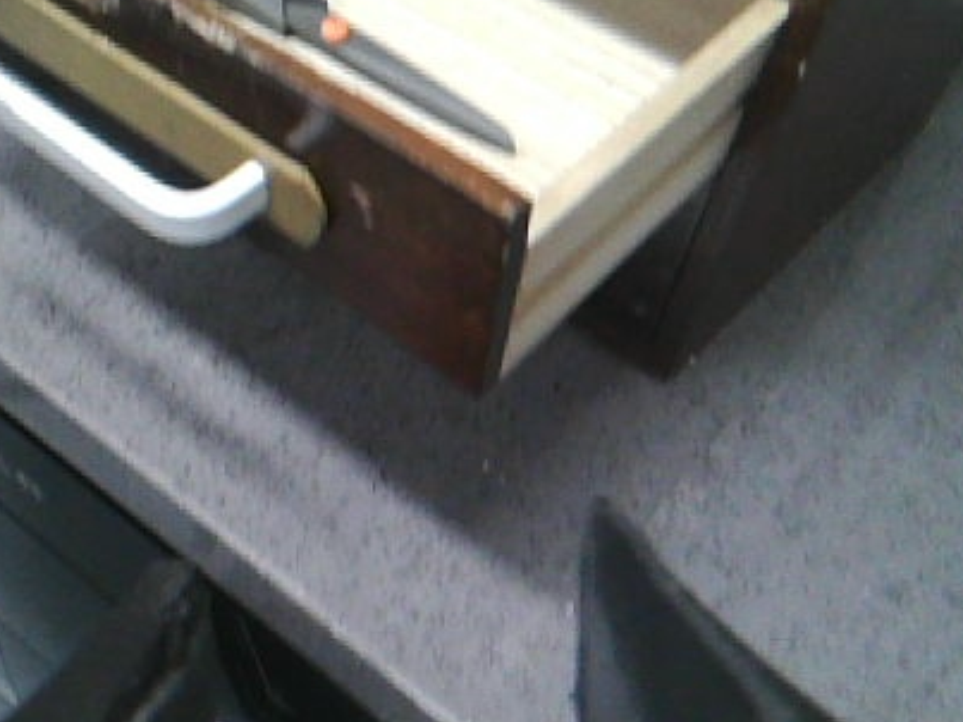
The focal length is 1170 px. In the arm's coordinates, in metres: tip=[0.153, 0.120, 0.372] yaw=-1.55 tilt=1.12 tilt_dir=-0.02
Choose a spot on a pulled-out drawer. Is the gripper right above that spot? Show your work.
Pulled-out drawer: pixel (412, 247)
Where the gripper would land: below the picture
Gap right in the picture ≈ 0.013 m
Gap up in the picture ≈ 0.173 m
Picture right, in the arm's axes = (cos(yaw), sin(yaw)) = (cos(-1.55), sin(-1.55)) = (0.021, -1.000)
Picture up, in the arm's axes = (-sin(yaw), cos(yaw)) = (1.000, 0.021)
Move = gap right × picture right + gap up × picture up = 0.013 × (0.021, -1.000) + 0.173 × (1.000, 0.021) = (0.173, -0.009) m
Goal = tip + move = (0.153, 0.120) + (0.173, -0.009) = (0.326, 0.111) m
Length of the move = √(0.173² + (-0.009)²) = 0.173 m
Lined up (within 0.02 m)? 0.173 ≥ 0.02, so no
